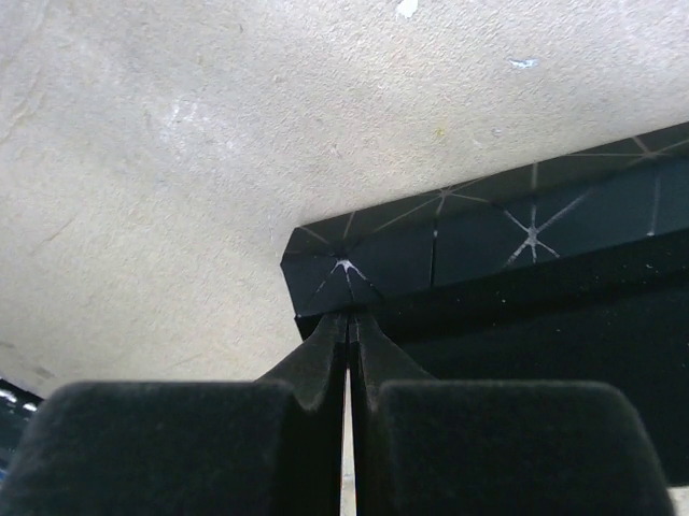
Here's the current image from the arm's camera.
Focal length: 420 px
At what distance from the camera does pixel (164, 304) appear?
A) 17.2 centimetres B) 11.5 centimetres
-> A
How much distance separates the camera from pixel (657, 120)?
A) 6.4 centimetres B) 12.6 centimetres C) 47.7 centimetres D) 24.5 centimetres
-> B
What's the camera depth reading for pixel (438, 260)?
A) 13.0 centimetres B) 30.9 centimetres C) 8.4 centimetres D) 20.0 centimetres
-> A
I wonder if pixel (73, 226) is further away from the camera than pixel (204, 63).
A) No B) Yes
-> B
